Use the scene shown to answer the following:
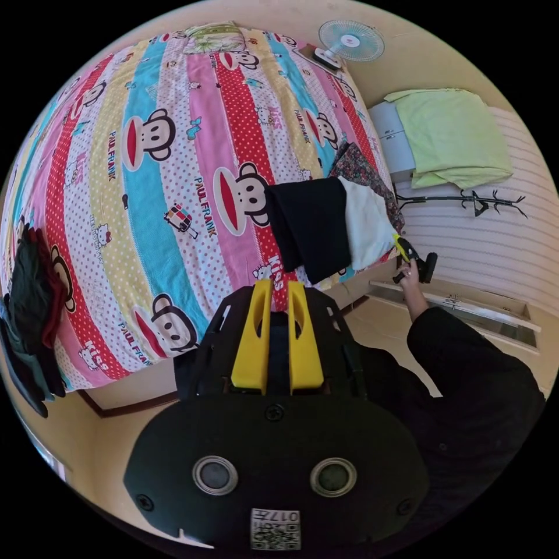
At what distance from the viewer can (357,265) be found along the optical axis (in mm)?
596

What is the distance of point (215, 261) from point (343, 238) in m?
0.423

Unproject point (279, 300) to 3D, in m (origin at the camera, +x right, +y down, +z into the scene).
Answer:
(-0.010, 0.050, 0.539)

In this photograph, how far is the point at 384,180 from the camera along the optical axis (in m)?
0.709

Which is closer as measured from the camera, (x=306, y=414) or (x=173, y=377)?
(x=306, y=414)

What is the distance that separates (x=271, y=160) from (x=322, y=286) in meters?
0.492

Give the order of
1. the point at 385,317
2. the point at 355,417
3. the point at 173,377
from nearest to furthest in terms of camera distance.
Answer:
the point at 355,417
the point at 173,377
the point at 385,317

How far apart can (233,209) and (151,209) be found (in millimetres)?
233

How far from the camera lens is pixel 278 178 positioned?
1.557ft

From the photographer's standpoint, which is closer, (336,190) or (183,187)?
(183,187)

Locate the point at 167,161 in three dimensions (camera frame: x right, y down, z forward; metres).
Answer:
(-0.320, -0.346, 0.309)

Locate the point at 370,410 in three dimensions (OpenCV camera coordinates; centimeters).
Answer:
(3.2, 4.6, 4.5)

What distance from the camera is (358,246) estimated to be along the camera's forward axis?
1.839ft

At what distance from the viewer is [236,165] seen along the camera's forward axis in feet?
1.322

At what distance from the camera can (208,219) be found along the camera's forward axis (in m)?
0.408

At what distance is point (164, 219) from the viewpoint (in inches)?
13.63

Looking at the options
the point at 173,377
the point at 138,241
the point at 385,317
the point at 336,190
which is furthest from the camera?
the point at 385,317

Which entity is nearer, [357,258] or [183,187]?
[183,187]

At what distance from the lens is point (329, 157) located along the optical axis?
21.52 inches

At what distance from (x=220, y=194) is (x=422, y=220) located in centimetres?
245.8

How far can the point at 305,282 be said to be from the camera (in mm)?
566

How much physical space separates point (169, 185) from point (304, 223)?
40.8 centimetres

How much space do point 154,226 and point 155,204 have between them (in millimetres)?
60
